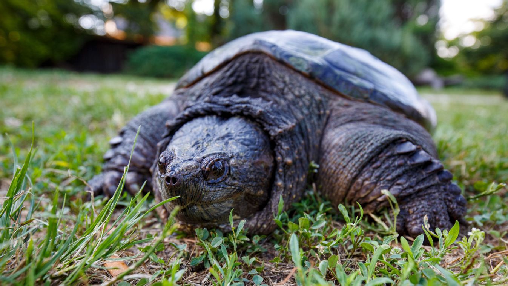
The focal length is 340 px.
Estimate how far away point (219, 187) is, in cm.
26.5
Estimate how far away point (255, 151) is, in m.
0.286
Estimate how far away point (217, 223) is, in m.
0.278
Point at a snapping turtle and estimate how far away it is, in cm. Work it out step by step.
Pixel: (282, 134)
Opposite edges: (112, 139), (432, 142)
Apparent size = √((432 − 112)² + (142 − 139)²) = 320 px
Physical size ≈ 30.0 cm
Depth = focal length × physical size / apparent size = 340 × 30.0 / 320 = 31.9 cm
